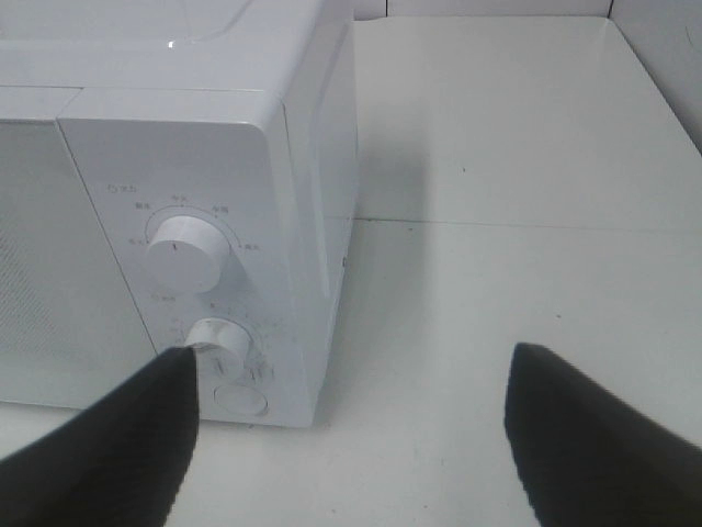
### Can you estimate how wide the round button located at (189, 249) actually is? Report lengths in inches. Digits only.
1.4

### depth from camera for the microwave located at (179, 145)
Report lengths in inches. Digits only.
9.5

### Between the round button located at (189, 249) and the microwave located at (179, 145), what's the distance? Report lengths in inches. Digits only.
1.9

